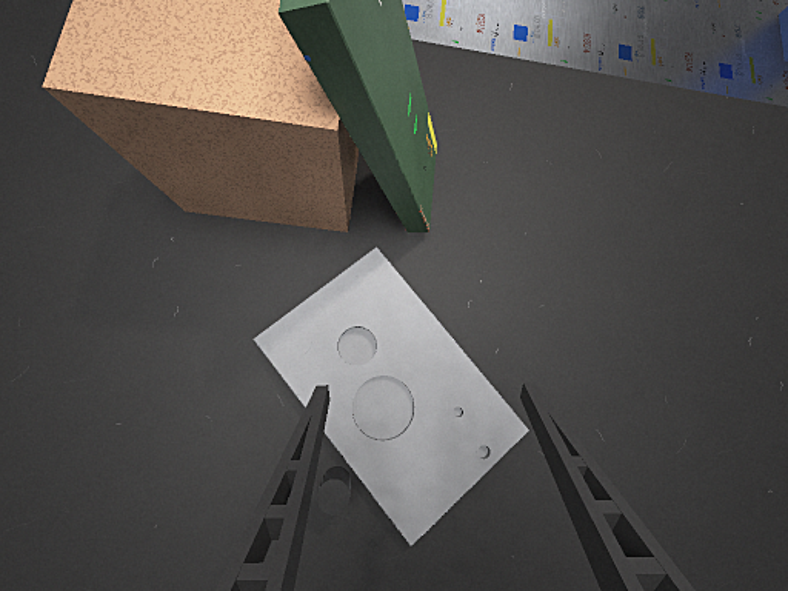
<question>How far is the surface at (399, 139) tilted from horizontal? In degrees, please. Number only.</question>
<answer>69</answer>
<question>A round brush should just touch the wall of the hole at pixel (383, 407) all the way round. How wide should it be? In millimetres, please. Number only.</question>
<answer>36</answer>
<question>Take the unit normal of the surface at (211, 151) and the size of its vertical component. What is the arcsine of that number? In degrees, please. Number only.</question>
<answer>0</answer>
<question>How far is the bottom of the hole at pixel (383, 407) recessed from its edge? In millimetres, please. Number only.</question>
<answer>4</answer>
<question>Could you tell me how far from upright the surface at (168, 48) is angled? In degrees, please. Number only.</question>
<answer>90</answer>
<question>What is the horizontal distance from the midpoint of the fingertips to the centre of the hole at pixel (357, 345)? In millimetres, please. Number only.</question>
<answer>31</answer>
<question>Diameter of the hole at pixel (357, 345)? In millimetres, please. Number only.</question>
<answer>23</answer>
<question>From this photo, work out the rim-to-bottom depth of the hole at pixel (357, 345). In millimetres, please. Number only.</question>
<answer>6</answer>
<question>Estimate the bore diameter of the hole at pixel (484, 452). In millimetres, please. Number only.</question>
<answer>8</answer>
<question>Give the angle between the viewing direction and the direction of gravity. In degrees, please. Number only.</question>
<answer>12</answer>
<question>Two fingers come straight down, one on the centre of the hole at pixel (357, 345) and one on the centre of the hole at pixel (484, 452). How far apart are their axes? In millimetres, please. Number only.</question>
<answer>96</answer>
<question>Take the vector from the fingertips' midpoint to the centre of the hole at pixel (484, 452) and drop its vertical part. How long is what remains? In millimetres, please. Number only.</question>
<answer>65</answer>
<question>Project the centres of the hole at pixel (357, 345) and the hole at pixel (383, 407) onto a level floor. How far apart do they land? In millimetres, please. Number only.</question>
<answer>39</answer>
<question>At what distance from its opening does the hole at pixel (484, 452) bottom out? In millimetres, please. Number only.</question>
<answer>4</answer>
